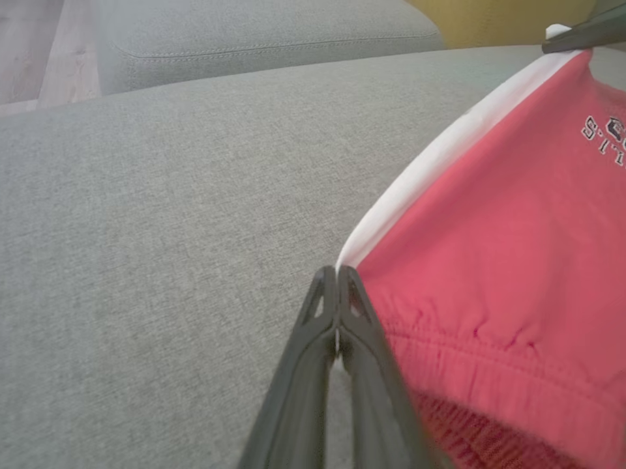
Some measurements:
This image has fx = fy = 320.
Distance from camera: which is greater, pixel [41, 29] or pixel [113, 85]?
Answer:
pixel [41, 29]
Guess how far pixel [501, 75] is from the lens. (Unit: meters) Digits only.
Answer:
0.308
Roughly how far is pixel [245, 421] from pixel [89, 244] in the actual scene, in meters? Digits only.
Answer:
0.111
Between pixel [245, 421] and pixel [278, 329], which is at greater depth?
Answer:
pixel [278, 329]
I need to know which of pixel [89, 244] and pixel [146, 191] is farther from the camera.
Answer:
pixel [146, 191]
Could you tell me how far apart pixel [113, 85] and pixel [278, 329] really are, in meters? Digits only.
Answer:
0.462
Kindly provide the distance between pixel [501, 75] and pixel [41, 29]. (Unit: meters) Digits only.
Answer:
1.791
